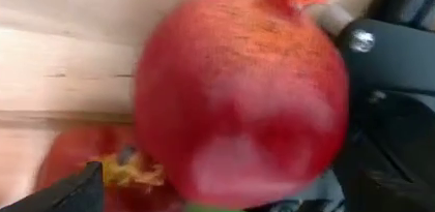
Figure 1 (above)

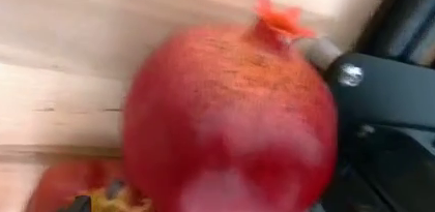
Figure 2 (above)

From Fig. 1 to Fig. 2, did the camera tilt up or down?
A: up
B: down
A
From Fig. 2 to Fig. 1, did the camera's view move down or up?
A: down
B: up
A
